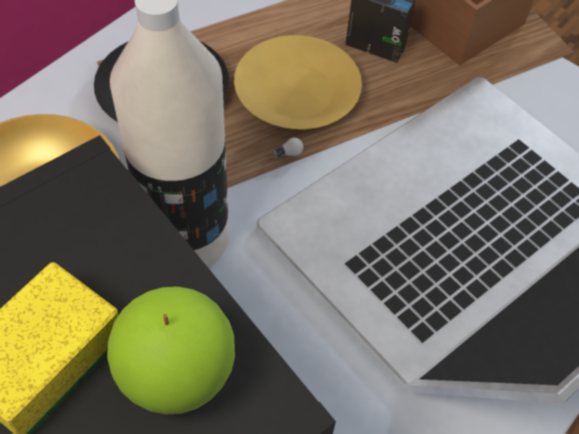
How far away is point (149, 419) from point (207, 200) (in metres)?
0.250

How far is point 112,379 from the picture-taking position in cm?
52.3

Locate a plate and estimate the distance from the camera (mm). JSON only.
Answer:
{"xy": [297, 82], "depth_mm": 945}

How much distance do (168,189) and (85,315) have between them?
19.8 centimetres

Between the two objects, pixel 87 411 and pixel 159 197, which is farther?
pixel 159 197

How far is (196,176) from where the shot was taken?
67.6 centimetres

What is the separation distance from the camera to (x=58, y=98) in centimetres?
92.4

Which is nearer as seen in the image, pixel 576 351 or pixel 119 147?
pixel 576 351

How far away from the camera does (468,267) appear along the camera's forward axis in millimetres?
800

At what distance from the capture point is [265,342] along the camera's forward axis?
542mm

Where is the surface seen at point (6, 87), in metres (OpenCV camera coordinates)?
(-0.459, -0.209, 1.291)

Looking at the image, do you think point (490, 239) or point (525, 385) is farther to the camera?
point (490, 239)

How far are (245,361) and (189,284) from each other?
7.1 cm

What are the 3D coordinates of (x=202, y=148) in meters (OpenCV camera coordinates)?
(-0.071, -0.056, 0.651)

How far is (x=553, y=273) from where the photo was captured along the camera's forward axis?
0.777 metres

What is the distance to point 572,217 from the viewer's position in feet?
2.758

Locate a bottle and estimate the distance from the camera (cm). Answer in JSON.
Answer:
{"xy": [174, 125], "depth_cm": 61.3}

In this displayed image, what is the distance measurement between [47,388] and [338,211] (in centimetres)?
41.6

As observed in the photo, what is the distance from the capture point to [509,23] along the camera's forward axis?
98.7 centimetres
